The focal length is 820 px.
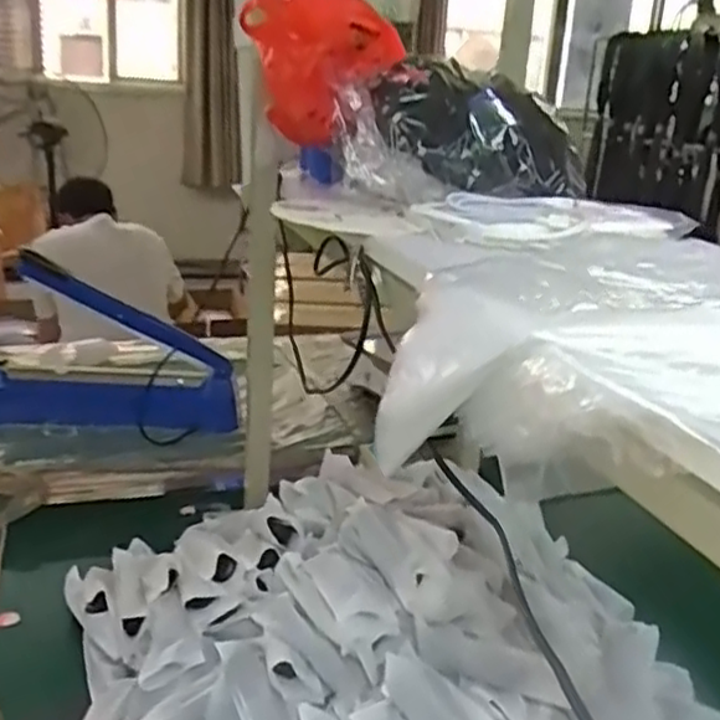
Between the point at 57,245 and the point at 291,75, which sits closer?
the point at 291,75

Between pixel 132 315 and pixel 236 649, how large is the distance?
0.62 metres

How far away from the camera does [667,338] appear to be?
40.0cm

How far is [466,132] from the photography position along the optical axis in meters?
0.78

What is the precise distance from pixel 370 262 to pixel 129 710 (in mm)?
451

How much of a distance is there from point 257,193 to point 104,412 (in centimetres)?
47.7

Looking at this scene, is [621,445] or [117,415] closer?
[621,445]

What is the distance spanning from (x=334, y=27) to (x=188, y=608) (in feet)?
2.10

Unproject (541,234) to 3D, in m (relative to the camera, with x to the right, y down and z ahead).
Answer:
(0.150, -0.104, 0.670)

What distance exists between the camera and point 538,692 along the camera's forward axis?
64.9 centimetres

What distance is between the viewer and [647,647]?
0.86 m

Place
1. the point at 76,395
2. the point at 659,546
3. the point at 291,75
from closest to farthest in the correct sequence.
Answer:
the point at 291,75
the point at 659,546
the point at 76,395

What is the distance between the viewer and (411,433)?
0.49 metres

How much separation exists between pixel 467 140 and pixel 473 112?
0.04 m

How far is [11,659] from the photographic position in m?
0.90

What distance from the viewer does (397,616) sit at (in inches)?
29.00

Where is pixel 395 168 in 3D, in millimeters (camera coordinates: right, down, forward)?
(34, -186, 794)

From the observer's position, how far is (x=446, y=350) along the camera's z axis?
0.48m

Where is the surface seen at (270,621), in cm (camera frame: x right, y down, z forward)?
(-8.5, 24.7, 77.6)

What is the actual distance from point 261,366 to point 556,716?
2.242 ft

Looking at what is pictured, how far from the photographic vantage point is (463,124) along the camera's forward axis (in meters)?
0.79

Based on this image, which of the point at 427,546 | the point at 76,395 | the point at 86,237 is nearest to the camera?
the point at 427,546

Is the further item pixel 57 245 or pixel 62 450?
pixel 57 245
